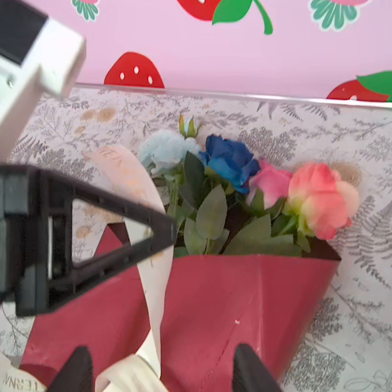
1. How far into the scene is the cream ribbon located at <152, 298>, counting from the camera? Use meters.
Roughly 0.194 m.
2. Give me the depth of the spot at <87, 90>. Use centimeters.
Roughly 65.5 cm.
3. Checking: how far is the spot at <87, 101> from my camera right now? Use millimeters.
Roughly 631 mm.
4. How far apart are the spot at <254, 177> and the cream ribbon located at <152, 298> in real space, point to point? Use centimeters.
Roughly 21.3 cm.
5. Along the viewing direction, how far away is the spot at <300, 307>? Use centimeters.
Roughly 27.6 cm.
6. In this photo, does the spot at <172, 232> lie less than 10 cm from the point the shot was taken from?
No.
